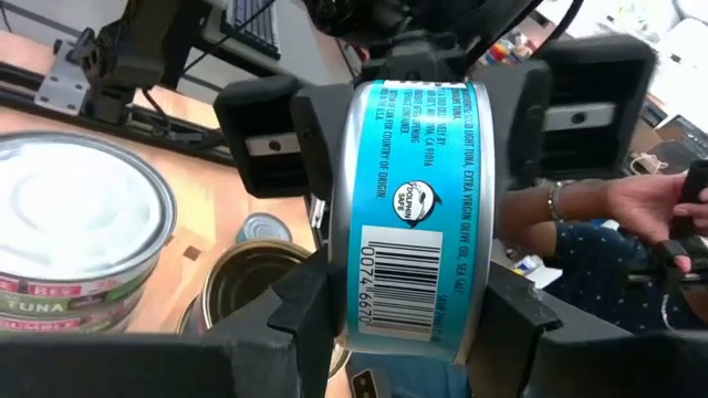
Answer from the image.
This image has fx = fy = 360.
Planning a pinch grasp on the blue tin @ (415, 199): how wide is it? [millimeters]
34 millimeters

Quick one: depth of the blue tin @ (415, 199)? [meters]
0.076 meters

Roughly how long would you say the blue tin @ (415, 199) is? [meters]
0.067 meters

